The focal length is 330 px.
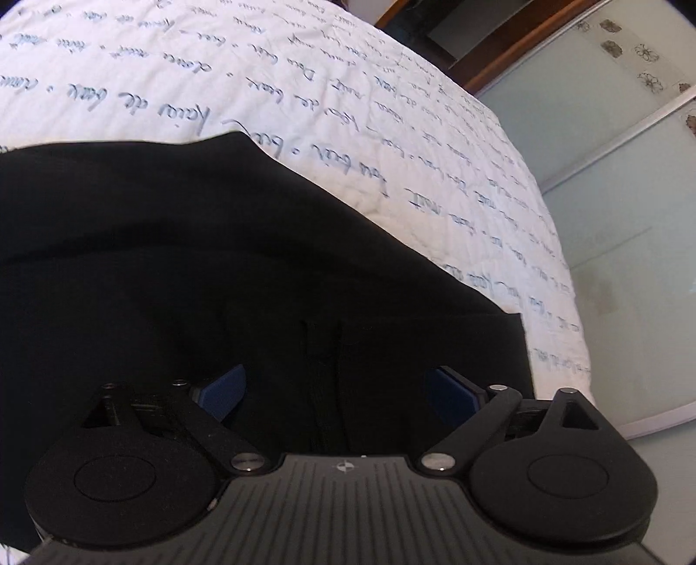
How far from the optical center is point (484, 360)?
0.246 meters

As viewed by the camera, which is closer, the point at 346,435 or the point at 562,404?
the point at 562,404

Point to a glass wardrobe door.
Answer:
[617, 208]

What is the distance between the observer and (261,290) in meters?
0.166

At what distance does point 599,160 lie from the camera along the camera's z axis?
27.70 inches

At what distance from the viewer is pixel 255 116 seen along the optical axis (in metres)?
0.216

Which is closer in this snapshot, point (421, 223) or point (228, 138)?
point (228, 138)

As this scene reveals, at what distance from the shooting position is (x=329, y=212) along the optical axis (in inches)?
8.23

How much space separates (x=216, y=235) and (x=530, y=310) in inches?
14.09

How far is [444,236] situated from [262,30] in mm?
311

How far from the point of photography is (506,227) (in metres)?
0.399

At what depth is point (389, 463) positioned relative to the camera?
60 mm

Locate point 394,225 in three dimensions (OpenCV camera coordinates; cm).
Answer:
(3.9, -5.2, 25.3)

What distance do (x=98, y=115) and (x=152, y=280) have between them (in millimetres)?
132

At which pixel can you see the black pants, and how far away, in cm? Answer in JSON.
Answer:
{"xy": [182, 243], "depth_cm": 14.5}

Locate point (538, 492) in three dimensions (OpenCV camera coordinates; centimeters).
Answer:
(3.8, 3.9, 4.6)

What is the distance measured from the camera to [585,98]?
76.6cm

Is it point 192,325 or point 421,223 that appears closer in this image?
point 192,325

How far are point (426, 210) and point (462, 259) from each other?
58 millimetres
